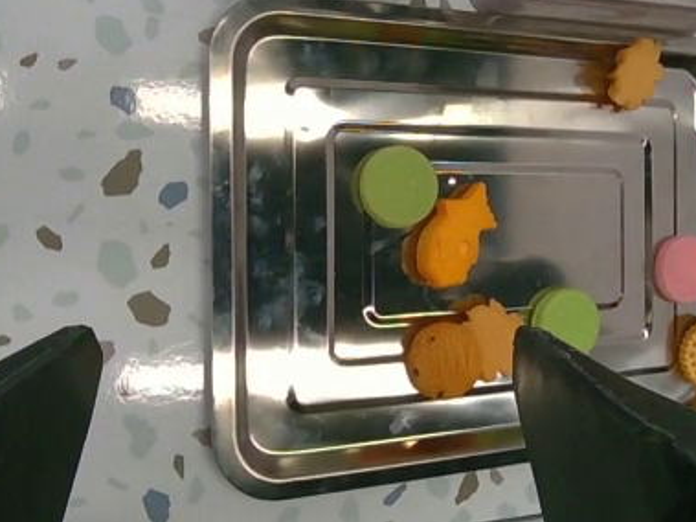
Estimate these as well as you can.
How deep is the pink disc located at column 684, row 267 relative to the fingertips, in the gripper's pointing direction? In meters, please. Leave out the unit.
0.201
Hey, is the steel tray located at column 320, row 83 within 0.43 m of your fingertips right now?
yes
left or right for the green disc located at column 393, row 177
right
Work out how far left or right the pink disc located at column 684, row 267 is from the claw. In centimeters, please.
right: 23.0
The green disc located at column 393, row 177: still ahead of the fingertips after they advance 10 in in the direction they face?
no
